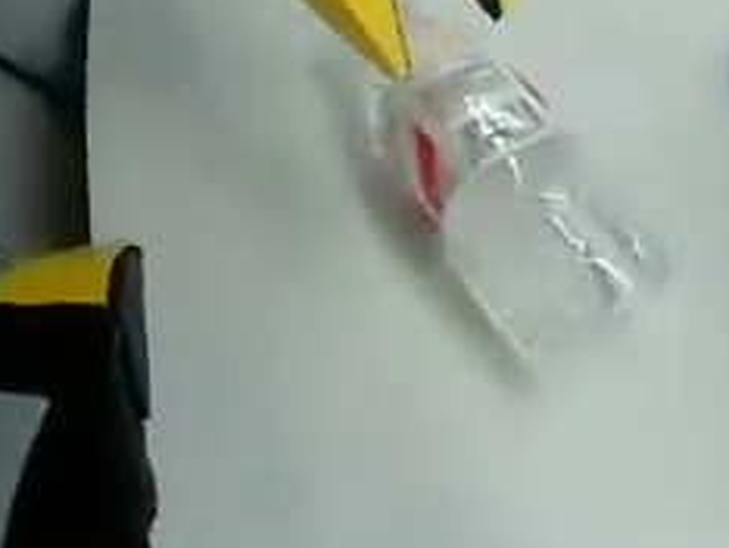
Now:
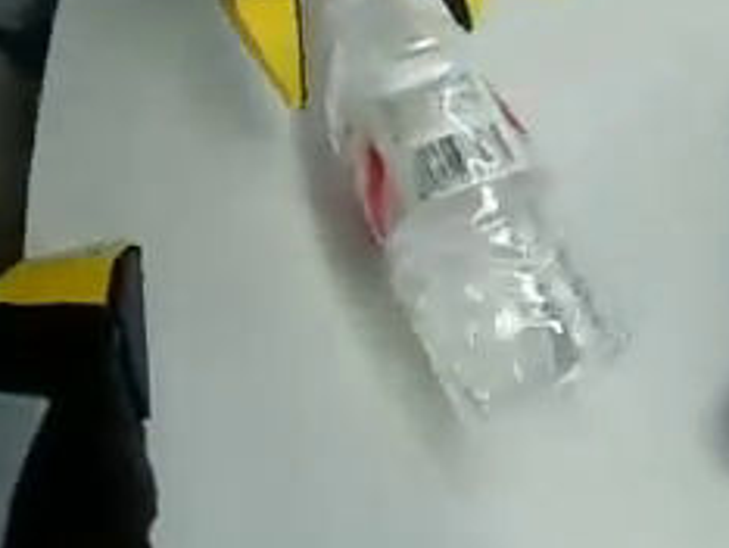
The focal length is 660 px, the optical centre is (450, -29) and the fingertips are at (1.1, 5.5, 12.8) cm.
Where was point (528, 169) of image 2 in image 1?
[554, 135]
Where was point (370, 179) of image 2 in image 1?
[421, 160]
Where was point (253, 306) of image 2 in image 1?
[323, 293]
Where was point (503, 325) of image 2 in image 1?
[554, 273]
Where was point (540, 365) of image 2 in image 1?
[589, 305]
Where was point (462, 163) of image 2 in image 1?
[494, 138]
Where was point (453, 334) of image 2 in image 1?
[508, 289]
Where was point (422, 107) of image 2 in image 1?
[458, 90]
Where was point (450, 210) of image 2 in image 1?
[492, 181]
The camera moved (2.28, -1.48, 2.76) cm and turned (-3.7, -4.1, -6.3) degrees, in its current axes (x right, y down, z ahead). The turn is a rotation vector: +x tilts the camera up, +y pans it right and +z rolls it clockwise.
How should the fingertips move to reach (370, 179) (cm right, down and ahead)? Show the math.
In image 1: (421, 160)
Lens distortion: small
With the camera's turn undone = (421, 160) rotated by (3.7, 4.1, 6.3) degrees = (450, 113)
Parallax in x = 450 - 370 = 80 px
Pixels from centre = 450 - 450 = 0 px
Depth = (focal length · move right - pixels from centre · move ahead) / parallax = (660 · 2.28 - 0 · 2.76) / 80 = (1504.8 - 0) / 80 = 1504.8 / 80 = 18.8 cm
Right of the camera ≈ -2.4 cm
Down from the camera ≈ 6.2 cm
From the fingertips = (right, down, depth) - fingertips = (-2.4, 6.2, 18.8) - (1.1, 5.5, 12.8) = (-3.5, 0.7, 6.0) cm
Between the fingers? no
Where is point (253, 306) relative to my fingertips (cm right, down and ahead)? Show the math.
In image 1: (323, 293)
Lens distortion: too large to triangulate
Depth ≈ 18.8 cm
Right of the camera ≈ -6.4 cm
Down from the camera ≈ 11.0 cm
From the fingertips = (right, down, depth) - fingertips = (-6.4, 11.0, 18.8) - (1.1, 5.5, 12.8) = (-7.5, 5.5, 6.0) cm
Between the fingers? no
